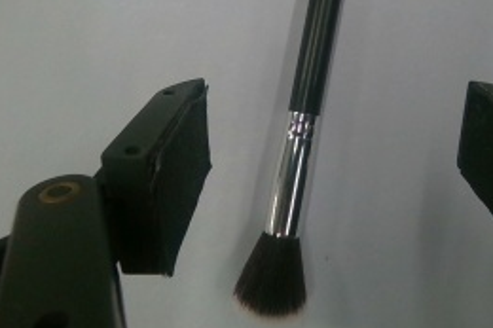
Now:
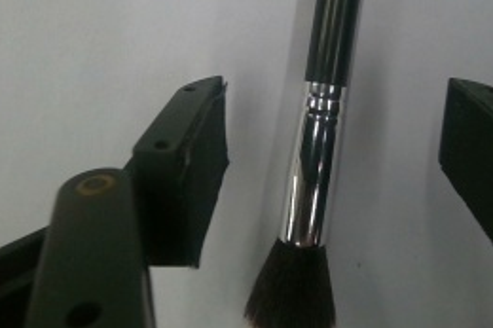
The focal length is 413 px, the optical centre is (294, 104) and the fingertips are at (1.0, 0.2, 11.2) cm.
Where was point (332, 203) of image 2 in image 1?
[307, 205]
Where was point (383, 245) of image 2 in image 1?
[348, 242]
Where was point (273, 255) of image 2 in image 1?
[259, 244]
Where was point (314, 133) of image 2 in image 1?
[294, 150]
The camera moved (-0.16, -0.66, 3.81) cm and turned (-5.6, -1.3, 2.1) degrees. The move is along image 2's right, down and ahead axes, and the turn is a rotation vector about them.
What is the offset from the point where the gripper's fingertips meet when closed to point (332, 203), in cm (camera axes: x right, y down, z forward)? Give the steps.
In image 1: (307, 205)
Lens distortion: small
With the camera's turn undone = (307, 205) rotated by (5.6, 1.3, -2.1) degrees = (319, 162)
Parallax in y = 162 − 203 = -41 px
Pixels from centre = 162 − 104 = 58 px
Depth = (focal length × move down − pixels from centre × move ahead) / parallax = (413 × (-0.66) − 58 × 3.81) / (-41) = (-272.58 − 220.98) / (-41) = -493.56 / (-41) = 12.0 cm
Right of the camera = (x − centre x) × depth / focal length = (332 − 294) × 12.0 / 413 = 1.1 cm
Down from the camera = (y − centre y) × depth / focal length = (203 − 104) × 12.0 / 413 = 2.9 cm
Offset = (right, down, depth) − fingertips = (1.1, 2.9, 12.0) − (1.0, 0.2, 11.2) = (0.1, 2.7, 0.8) cm
Would the fingertips close on that exact spot? no
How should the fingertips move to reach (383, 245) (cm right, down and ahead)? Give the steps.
In image 1: (348, 242)
Lens distortion: small
With the camera's turn undone = (348, 242) rotated by (5.6, 1.3, -2.1) degrees = (360, 197)
Parallax in y = 197 − 245 = -48 px
Pixels from centre = 197 − 104 = 93 px
Depth = (focal length × move down − pixels from centre × move ahead) / parallax = (413 × (-0.66) − 93 × 3.81) / (-48) = (-272.58 − 354.33) / (-48) = -626.91 / (-48) = 13.1 cm
Right of the camera = (x − centre x) × depth / focal length = (383 − 294) × 13.1 / 413 = 2.8 cm
Down from the camera = (y − centre y) × depth / focal length = (245 − 104) × 13.1 / 413 = 4.5 cm
Offset = (right, down, depth) − fingertips = (2.8, 4.5, 13.1) − (1.0, 0.2, 11.2) = (1.8, 4.3, 1.9) cm
Would the fingertips close on that exact spot? no
